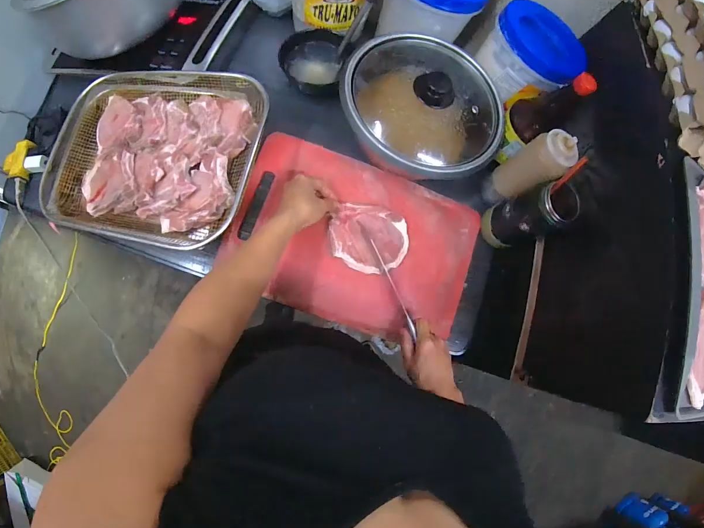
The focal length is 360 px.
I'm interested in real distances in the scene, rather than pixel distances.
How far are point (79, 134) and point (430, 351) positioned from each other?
68.5 cm

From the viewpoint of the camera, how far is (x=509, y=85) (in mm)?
509

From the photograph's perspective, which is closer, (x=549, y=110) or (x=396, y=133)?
(x=549, y=110)

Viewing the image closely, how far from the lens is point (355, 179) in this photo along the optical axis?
22.78 inches

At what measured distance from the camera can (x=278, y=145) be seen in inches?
22.01

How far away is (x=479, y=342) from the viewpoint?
1.931ft

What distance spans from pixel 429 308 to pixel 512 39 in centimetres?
45.7

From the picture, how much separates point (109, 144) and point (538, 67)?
2.300 ft

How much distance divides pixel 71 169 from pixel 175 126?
0.688 ft

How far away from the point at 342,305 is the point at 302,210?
0.169 meters

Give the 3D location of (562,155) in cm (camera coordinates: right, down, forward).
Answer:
(28.0, -14.7, 40.3)

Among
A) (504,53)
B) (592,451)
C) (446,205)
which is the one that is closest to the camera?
(504,53)

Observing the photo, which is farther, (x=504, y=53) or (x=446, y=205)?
(x=446, y=205)

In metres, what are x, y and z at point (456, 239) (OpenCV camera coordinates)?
(0.178, -0.042, 0.591)

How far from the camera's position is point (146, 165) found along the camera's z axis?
18.56 inches

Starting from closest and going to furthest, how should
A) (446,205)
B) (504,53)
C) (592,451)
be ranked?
(504,53) < (446,205) < (592,451)

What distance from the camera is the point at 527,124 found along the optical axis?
48.7 cm

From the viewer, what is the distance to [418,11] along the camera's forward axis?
18.23 inches

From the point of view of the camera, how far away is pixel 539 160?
1.450ft

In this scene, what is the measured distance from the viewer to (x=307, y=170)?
57.2cm

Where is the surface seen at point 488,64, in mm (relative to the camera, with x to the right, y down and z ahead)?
(237, -350, 523)

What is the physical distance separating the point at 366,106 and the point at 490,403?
1.321 meters
